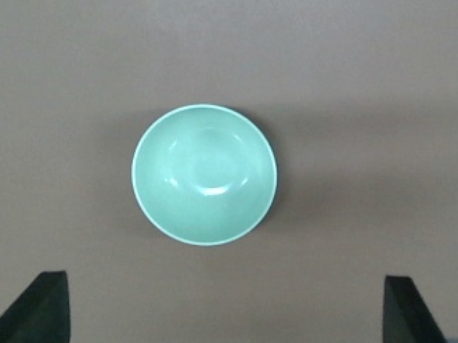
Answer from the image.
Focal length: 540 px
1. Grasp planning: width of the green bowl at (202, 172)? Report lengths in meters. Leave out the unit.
0.135
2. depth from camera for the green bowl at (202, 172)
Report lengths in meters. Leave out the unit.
0.541
